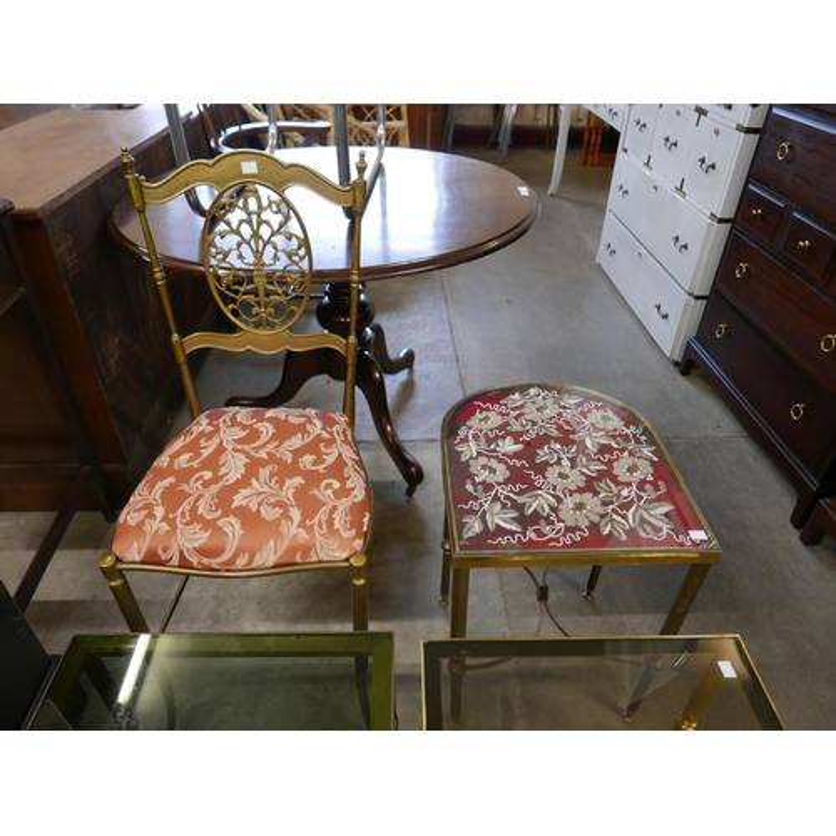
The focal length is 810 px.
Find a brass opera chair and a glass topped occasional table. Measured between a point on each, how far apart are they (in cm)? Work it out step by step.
Brass opera chair: at (246, 448), depth ~ 149.3 cm
Glass topped occasional table: at (221, 683), depth ~ 125.9 cm
Offset in the image plane ~ 35.4 cm
Depth offset = 149.3 - 125.9 = 23.4 cm
Straight-line distance = sqrt(offset in the image plane**2 + depth offset**2) = sqrt(35.4**2 + 23.4**2) = 42.4 cm
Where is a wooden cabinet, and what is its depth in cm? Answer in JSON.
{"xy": [676, 211], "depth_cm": 250.7}
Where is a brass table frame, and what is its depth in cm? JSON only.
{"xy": [211, 646], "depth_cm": 128.6}
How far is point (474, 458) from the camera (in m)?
1.471
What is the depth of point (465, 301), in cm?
305.5
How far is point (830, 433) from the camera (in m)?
1.842
